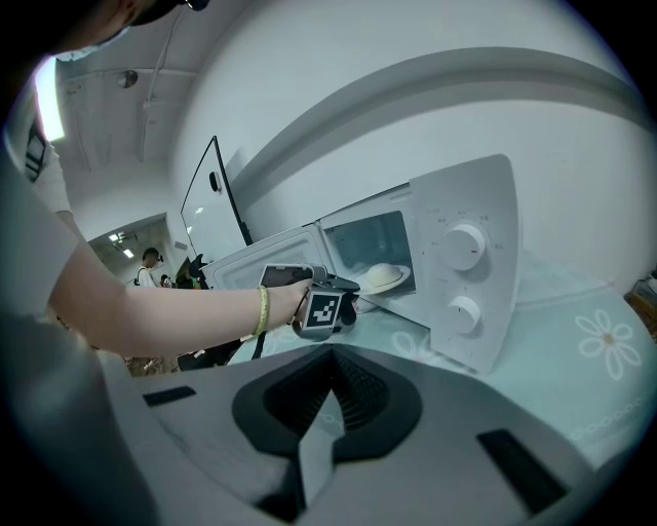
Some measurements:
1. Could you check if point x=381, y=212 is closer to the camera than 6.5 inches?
No.
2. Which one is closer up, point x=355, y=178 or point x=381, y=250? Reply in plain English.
Pretty sure it's point x=381, y=250.
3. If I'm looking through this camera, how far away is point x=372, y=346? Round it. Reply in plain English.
Point x=372, y=346 sits about 11 inches away.
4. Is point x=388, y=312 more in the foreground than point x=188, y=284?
Yes.
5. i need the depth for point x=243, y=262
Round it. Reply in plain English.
Maybe 15 inches.
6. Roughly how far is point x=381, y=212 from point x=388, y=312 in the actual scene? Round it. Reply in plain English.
Approximately 9 inches.
